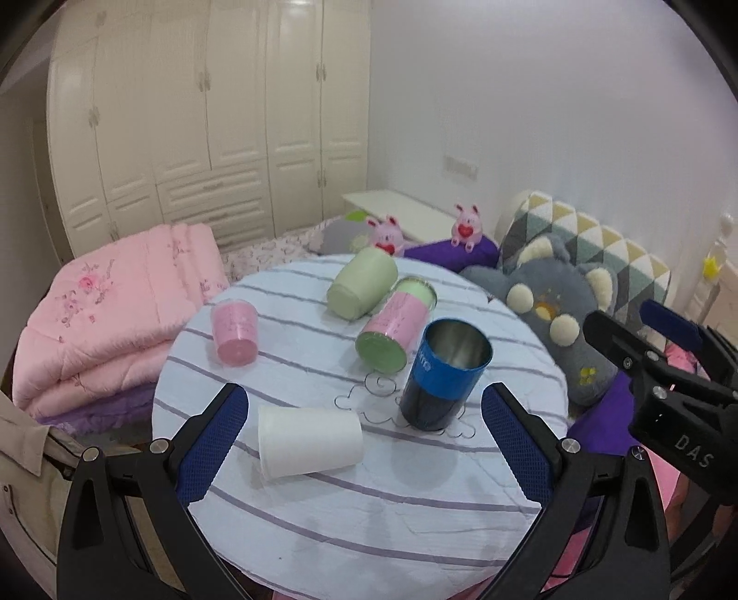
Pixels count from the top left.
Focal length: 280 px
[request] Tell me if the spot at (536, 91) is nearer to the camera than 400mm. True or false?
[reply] false
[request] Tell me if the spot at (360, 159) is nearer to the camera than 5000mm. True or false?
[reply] true
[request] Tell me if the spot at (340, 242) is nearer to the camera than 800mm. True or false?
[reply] false
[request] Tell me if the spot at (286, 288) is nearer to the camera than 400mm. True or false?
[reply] false
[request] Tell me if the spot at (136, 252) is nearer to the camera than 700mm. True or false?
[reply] false
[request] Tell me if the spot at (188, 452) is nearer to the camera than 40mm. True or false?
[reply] false
